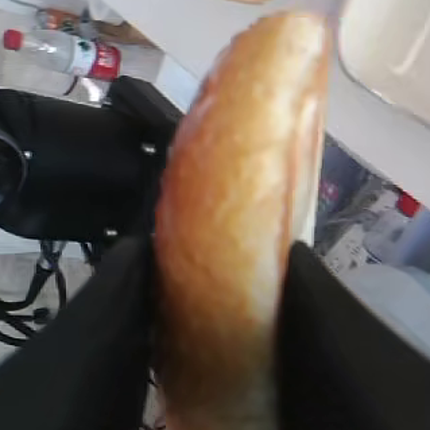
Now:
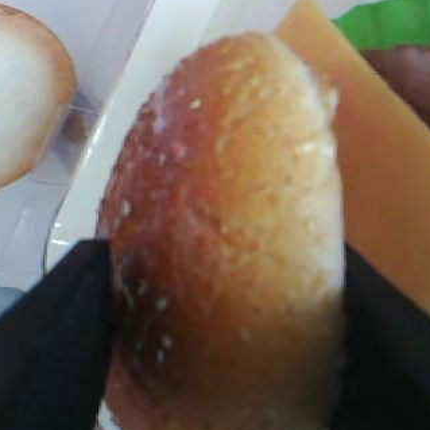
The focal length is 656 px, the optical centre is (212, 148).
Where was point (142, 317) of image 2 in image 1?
moved
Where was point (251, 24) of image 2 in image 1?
out of view
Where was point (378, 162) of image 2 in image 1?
out of view
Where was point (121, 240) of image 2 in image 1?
moved
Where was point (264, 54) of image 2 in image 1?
moved
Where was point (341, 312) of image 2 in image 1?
on the gripper
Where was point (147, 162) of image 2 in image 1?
moved
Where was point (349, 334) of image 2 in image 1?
on the gripper
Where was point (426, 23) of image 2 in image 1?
out of view
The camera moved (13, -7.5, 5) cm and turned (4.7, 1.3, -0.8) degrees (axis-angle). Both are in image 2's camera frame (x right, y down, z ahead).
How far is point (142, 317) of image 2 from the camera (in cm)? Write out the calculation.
Same point in image 1: it moved, so can't triangulate
Depth by eye ~ 10.6 cm
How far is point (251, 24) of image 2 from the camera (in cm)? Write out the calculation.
Same point in image 1: out of view, so can't triangulate
Depth by eye ~ 25.3 cm
